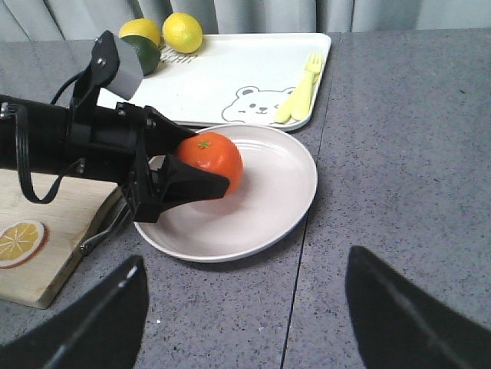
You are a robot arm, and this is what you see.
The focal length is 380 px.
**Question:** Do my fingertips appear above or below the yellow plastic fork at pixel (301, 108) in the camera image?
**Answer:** Below.

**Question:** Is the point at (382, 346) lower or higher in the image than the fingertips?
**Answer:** Lower.

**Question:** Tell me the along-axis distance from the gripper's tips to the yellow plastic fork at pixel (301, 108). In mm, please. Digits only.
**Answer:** 400

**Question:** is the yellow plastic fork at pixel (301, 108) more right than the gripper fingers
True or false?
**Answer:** True.

